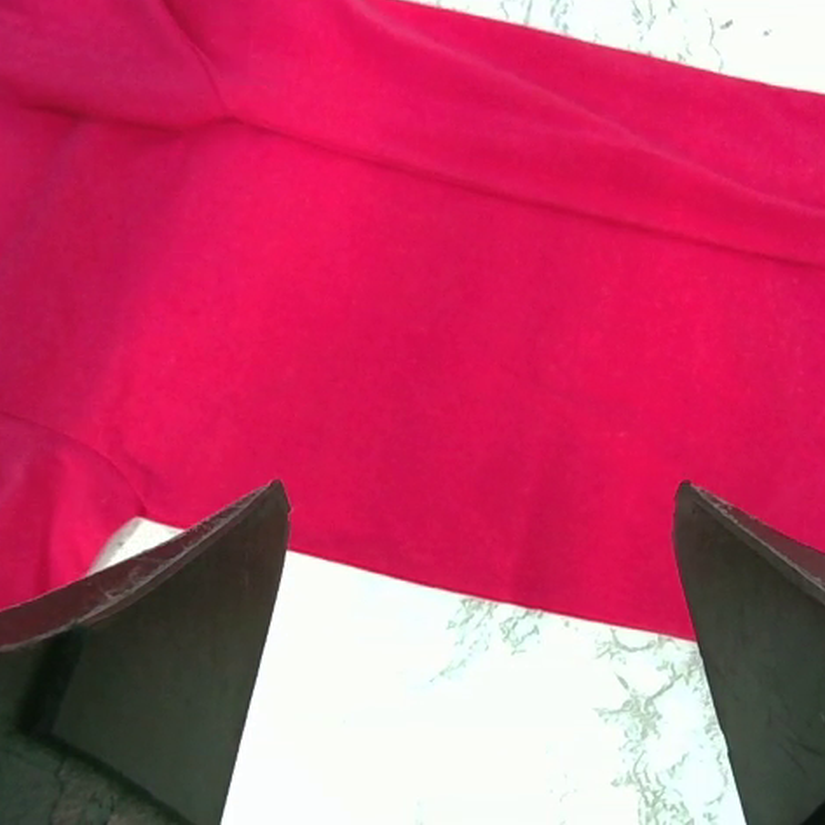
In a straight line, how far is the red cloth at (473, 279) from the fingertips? Roughly 0.250 m.
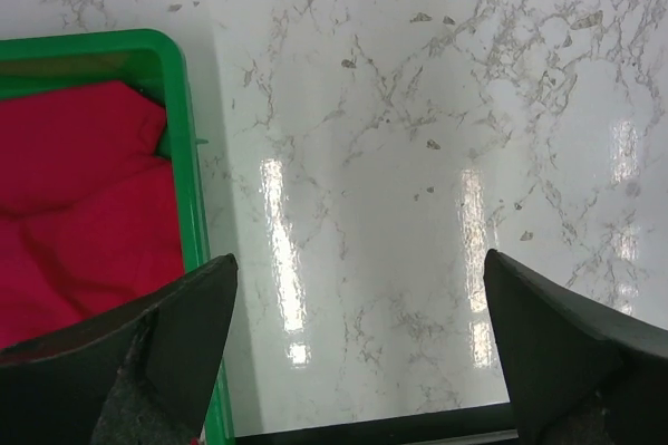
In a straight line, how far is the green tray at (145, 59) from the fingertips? Roughly 0.204 m.
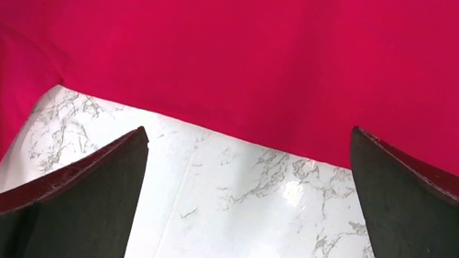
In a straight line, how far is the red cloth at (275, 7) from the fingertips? Roughly 0.152 m.
